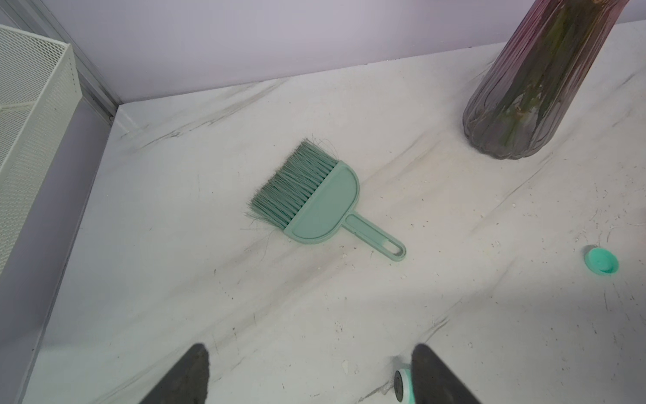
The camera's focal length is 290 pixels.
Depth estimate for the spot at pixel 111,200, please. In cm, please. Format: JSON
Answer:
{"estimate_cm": 41.1}
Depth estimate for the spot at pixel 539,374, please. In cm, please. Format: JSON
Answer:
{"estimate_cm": 27.9}
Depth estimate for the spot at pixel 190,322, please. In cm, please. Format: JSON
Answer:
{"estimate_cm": 32.5}
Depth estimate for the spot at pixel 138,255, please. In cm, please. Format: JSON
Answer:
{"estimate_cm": 36.8}
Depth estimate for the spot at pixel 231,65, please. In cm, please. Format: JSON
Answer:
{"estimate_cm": 49.3}
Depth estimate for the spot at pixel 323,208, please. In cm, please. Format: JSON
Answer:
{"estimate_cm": 36.9}
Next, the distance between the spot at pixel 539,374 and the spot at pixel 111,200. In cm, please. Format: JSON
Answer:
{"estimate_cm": 54.4}
